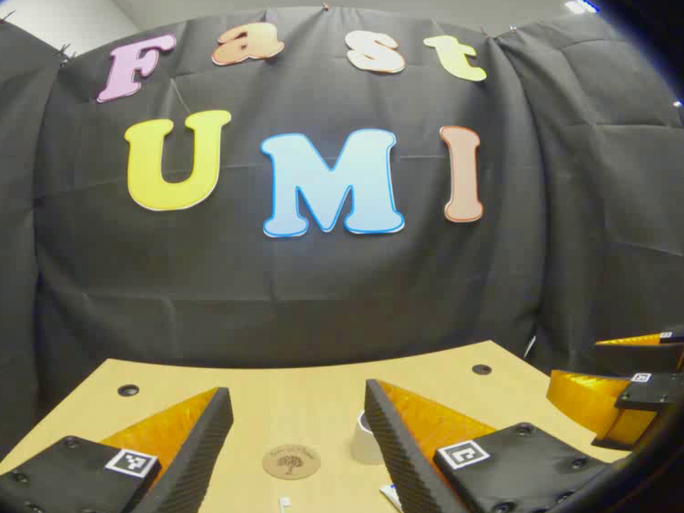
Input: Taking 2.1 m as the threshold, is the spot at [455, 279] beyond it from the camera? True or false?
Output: false
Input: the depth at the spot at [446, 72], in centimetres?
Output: 93.2 cm
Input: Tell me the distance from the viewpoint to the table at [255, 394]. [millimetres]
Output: 539 mm
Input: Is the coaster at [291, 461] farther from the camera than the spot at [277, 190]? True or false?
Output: false
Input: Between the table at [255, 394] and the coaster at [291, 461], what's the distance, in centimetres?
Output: 22.3 cm
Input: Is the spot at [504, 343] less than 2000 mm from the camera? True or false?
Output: true
